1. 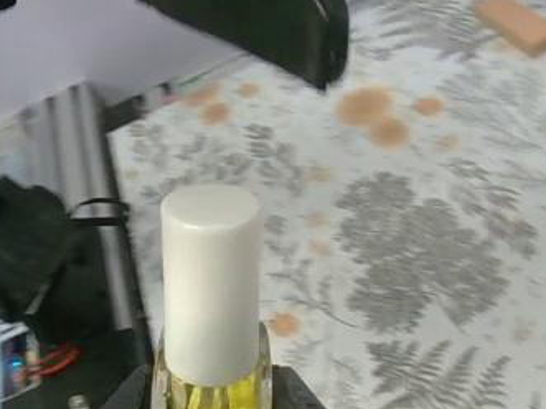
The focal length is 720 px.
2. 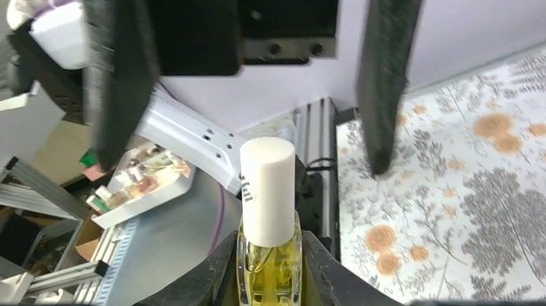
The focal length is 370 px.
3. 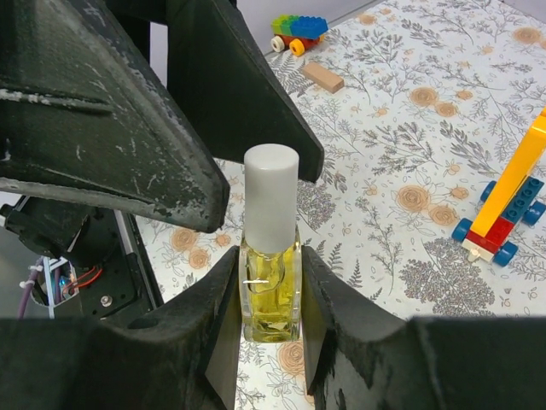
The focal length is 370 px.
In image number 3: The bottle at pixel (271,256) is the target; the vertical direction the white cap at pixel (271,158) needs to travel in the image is down.
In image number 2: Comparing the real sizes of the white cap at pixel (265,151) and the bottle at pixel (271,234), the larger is the bottle.
